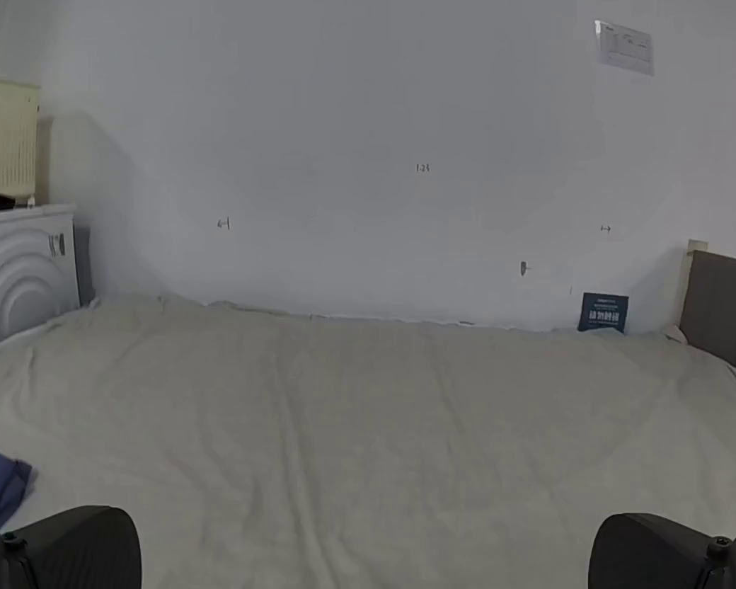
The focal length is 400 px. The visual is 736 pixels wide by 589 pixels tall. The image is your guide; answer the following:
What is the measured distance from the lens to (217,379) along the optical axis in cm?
69.1

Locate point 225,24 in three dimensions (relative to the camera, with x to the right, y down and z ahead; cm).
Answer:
(-48.2, -92.3, 112.4)

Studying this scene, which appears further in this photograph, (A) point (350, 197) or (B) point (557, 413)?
(A) point (350, 197)

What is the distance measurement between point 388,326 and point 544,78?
90.3 centimetres

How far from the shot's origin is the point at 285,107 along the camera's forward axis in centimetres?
117.1

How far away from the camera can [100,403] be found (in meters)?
0.56

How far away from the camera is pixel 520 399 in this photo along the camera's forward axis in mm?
683

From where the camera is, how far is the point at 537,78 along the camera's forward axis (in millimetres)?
1066

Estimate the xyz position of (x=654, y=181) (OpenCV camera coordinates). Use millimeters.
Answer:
(937, -382, 1080)

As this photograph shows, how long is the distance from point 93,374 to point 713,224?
1846 millimetres

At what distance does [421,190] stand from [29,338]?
3.821ft

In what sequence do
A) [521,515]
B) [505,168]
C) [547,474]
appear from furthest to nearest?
[505,168]
[547,474]
[521,515]

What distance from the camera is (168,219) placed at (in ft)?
4.22

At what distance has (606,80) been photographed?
1.03 metres

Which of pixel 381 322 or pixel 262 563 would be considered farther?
pixel 381 322

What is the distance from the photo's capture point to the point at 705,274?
94.8 cm

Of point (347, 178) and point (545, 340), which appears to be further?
point (347, 178)

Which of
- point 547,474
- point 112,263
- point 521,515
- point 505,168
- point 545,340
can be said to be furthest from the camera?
point 112,263

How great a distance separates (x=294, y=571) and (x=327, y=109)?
3.889ft

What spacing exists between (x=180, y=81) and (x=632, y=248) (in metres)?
1.62

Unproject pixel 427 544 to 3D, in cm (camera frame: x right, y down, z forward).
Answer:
(6.2, 25.8, 36.1)

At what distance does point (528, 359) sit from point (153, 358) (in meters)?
0.83

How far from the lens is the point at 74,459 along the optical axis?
0.42 metres
